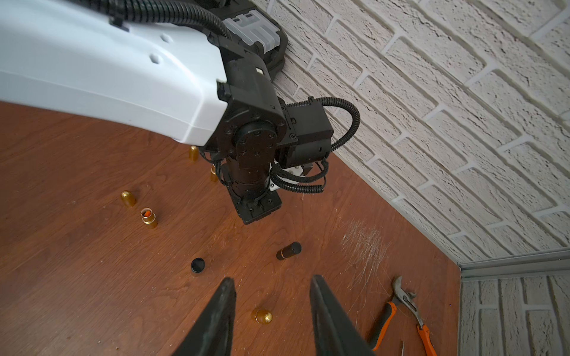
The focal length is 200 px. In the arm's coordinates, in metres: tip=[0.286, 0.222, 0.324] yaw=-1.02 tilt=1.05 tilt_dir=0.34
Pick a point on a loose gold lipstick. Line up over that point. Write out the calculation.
Loose gold lipstick: at (263, 316)
Where the gripper would land: (211, 300)
Error right in the picture ≈ 0.078 m
Error up in the picture ≈ -0.018 m
Picture right, in the arm's axes = (cos(yaw), sin(yaw)) = (cos(-1.02), sin(-1.02)) = (0.523, -0.852)
Picture up, in the arm's axes = (-sin(yaw), cos(yaw)) = (0.852, 0.523)
Move = error right * picture right + error up * picture up = 0.078 * (0.523, -0.852) + (-0.018) * (0.852, 0.523) = (0.025, -0.076) m
New position = tip + move = (0.286, 0.222) + (0.025, -0.076) = (0.311, 0.146) m
Length of the move = sqrt(0.025^2 + (-0.076)^2) = 0.080 m
Lined up before moving (within 0.02 m)? 0.080 >= 0.02, so no
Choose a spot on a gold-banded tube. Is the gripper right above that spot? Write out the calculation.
Gold-banded tube: at (288, 250)
Where the gripper would land: (211, 300)
Error right in the picture ≈ 0.118 m
Error up in the picture ≈ 0.077 m
Picture right, in the arm's axes = (cos(yaw), sin(yaw)) = (cos(-1.02), sin(-1.02)) = (0.523, -0.852)
Picture up, in the arm's axes = (-sin(yaw), cos(yaw)) = (0.852, 0.523)
Move = error right * picture right + error up * picture up = 0.118 * (0.523, -0.852) + 0.077 * (0.852, 0.523) = (0.127, -0.060) m
New position = tip + move = (0.286, 0.222) + (0.127, -0.060) = (0.413, 0.162) m
Length of the move = sqrt(0.127^2 + (-0.060)^2) = 0.140 m
Lined up (within 0.02 m)? 0.140 >= 0.02, so no
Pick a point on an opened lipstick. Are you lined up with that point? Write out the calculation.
Opened lipstick: at (148, 215)
Where the gripper would land: (211, 300)
Error right in the picture ≈ -0.125 m
Error up in the picture ≈ 0.111 m
Picture right, in the arm's axes = (cos(yaw), sin(yaw)) = (cos(-1.02), sin(-1.02)) = (0.523, -0.852)
Picture up, in the arm's axes = (-sin(yaw), cos(yaw)) = (0.852, 0.523)
Move = error right * picture right + error up * picture up = -0.125 * (0.523, -0.852) + 0.111 * (0.852, 0.523) = (0.029, 0.165) m
New position = tip + move = (0.286, 0.222) + (0.029, 0.165) = (0.315, 0.387) m
Length of the move = sqrt(0.029^2 + 0.165^2) = 0.168 m
Lined up (within 0.02 m)? 0.168 >= 0.02, so no
